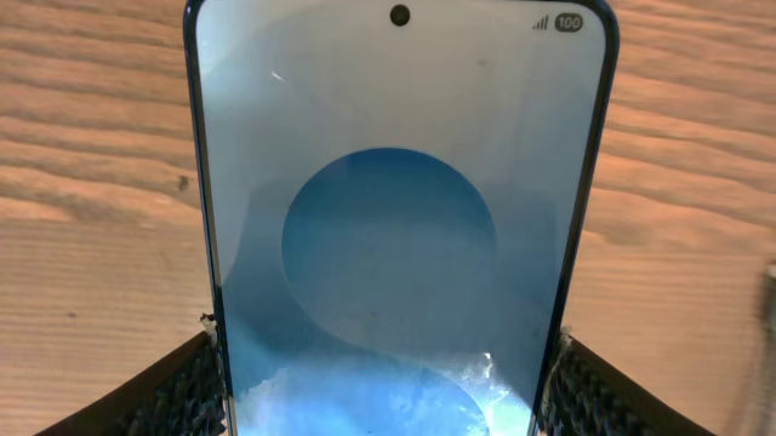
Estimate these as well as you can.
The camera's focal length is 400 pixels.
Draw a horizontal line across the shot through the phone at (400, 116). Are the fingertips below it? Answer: yes
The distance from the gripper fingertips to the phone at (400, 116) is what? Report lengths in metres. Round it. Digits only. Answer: 0.06
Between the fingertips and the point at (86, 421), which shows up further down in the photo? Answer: the point at (86, 421)
